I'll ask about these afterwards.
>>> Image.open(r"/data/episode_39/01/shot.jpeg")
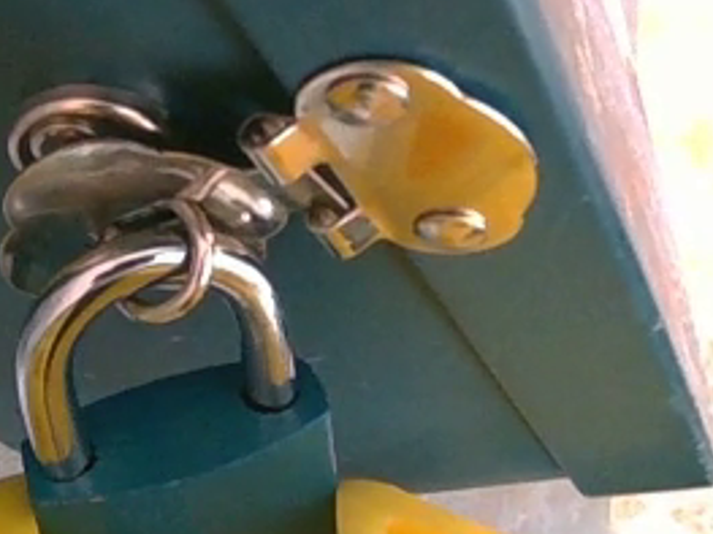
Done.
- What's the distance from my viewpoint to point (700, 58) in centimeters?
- 65.6 centimetres
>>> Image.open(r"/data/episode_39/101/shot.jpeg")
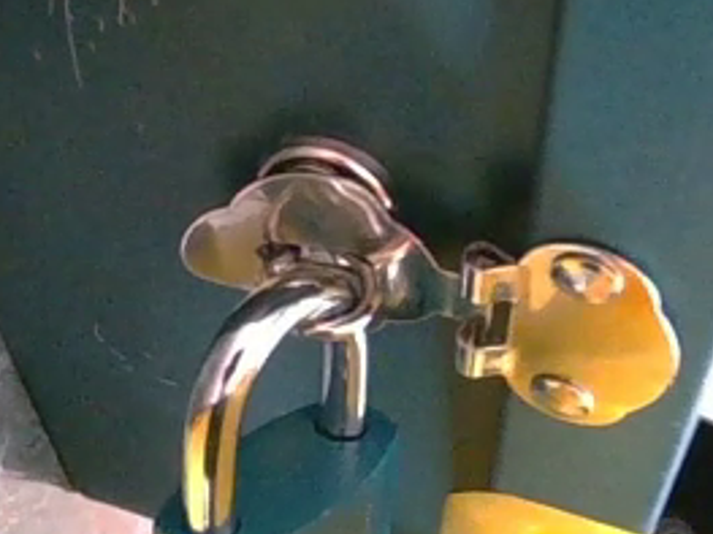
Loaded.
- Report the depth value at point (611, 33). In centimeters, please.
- 6.5 centimetres
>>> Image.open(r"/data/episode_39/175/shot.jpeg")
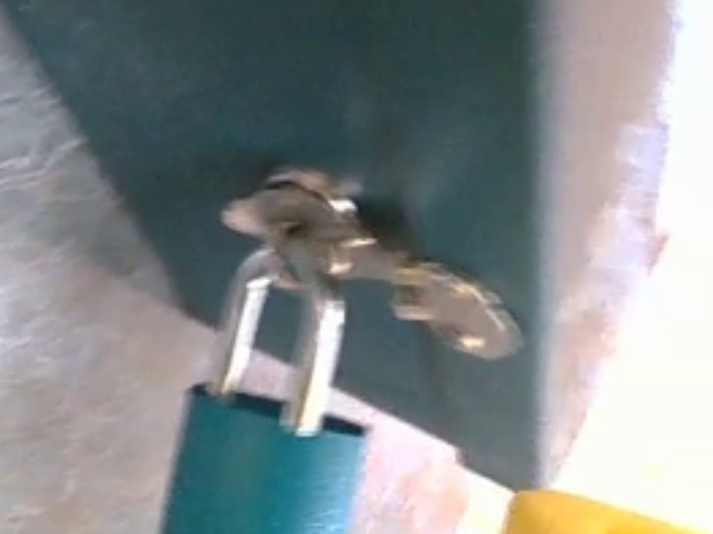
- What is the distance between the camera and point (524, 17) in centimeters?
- 7.6 centimetres
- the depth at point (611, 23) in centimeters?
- 9.2 centimetres
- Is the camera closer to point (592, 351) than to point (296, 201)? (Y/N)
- N
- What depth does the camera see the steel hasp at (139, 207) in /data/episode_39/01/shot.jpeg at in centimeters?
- 7.3 centimetres
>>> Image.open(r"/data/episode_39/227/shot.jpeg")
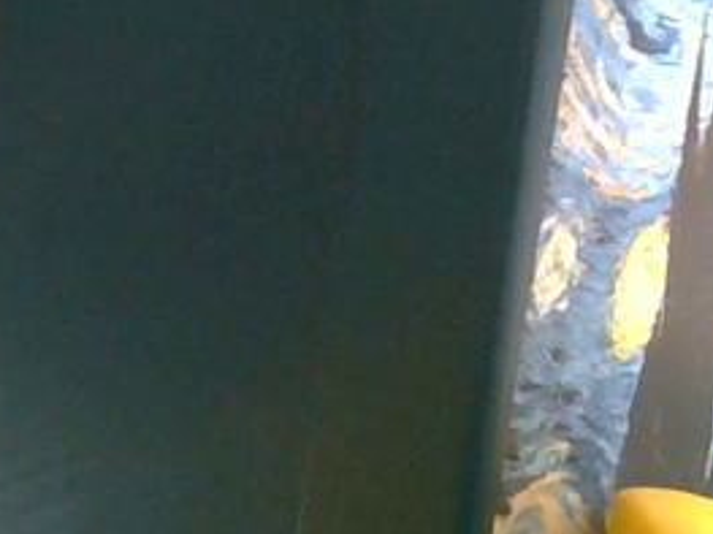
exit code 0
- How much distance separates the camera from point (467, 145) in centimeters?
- 7.5 centimetres
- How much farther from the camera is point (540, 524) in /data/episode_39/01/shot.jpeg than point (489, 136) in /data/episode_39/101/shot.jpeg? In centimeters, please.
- 39.7 centimetres
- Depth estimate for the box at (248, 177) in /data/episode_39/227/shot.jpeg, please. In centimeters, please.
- 9.0 centimetres
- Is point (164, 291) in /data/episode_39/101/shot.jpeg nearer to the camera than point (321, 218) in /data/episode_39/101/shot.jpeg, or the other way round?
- Point (321, 218) in /data/episode_39/101/shot.jpeg
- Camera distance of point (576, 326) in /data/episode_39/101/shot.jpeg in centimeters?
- 8.3 centimetres
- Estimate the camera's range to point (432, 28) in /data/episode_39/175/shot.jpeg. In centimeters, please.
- 8.3 centimetres
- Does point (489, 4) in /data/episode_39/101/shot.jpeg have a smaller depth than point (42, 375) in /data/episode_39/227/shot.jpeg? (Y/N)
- Y
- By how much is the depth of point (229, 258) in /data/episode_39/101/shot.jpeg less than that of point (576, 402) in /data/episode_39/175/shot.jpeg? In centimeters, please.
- 8.6 centimetres
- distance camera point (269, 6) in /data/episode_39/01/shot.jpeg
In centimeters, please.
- 6.0 centimetres
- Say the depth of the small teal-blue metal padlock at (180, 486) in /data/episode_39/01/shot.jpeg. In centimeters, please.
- 7.8 centimetres
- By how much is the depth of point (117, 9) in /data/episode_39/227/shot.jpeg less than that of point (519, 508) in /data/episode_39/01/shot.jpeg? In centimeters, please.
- 34.3 centimetres
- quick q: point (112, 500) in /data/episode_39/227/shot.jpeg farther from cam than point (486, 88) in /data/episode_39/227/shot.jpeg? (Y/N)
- Y
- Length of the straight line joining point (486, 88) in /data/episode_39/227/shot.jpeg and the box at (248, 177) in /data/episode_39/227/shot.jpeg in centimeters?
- 2.5 centimetres
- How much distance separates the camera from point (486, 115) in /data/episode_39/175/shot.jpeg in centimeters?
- 9.1 centimetres
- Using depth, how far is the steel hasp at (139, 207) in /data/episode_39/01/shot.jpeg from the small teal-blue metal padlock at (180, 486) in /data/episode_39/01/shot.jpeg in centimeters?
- 2.1 centimetres
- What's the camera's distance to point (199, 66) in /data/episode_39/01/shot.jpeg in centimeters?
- 6.7 centimetres
